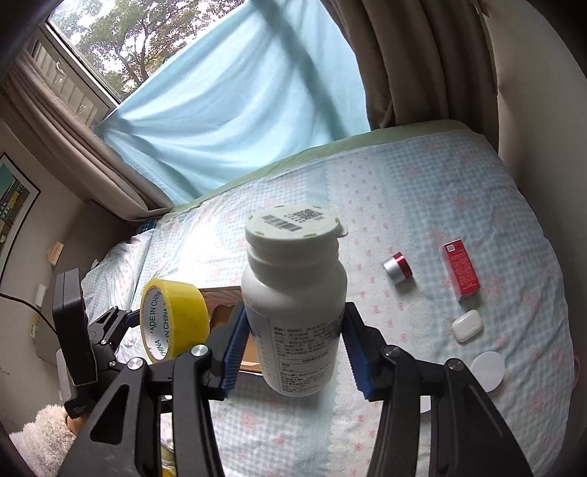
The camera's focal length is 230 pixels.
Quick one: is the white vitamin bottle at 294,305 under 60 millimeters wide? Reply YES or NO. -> YES.
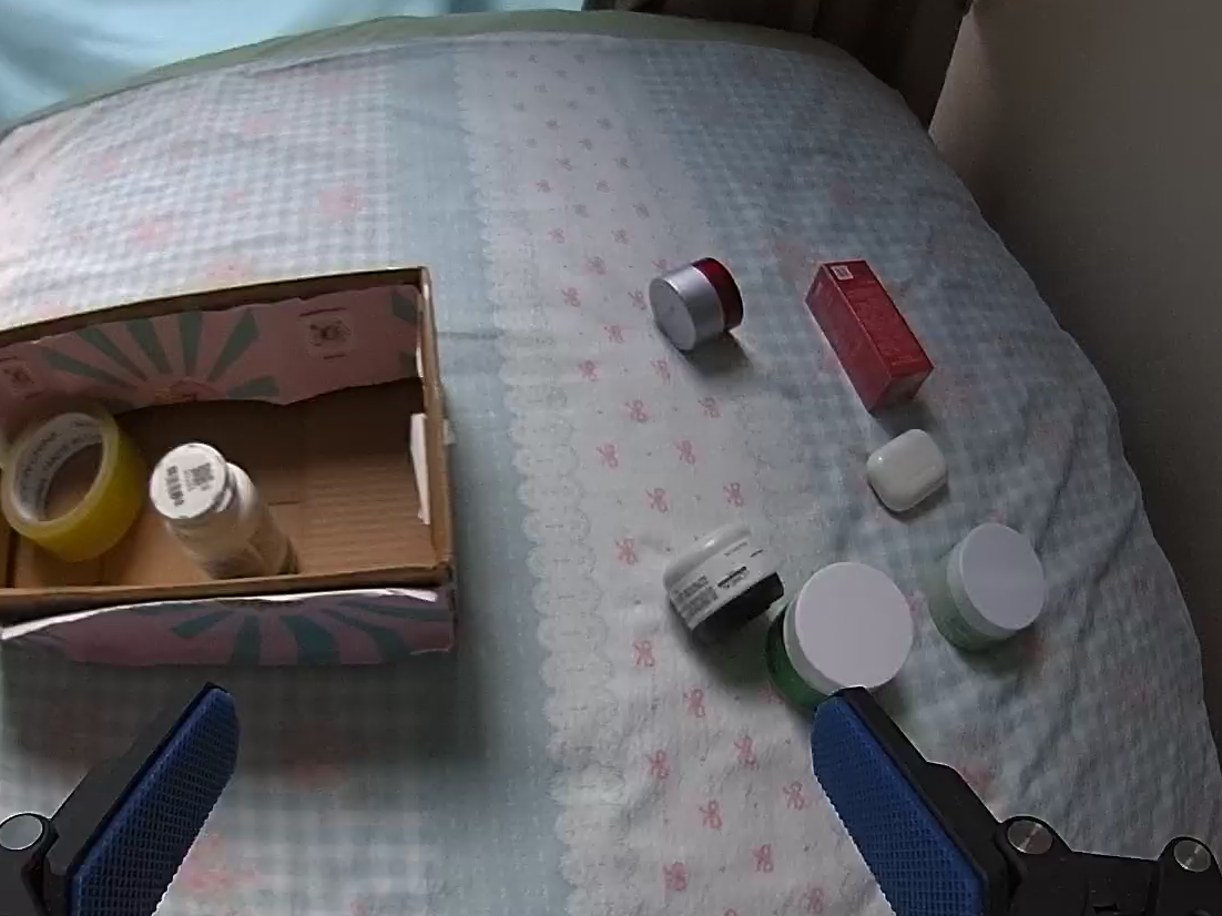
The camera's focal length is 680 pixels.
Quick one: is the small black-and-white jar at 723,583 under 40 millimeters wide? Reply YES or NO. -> NO.
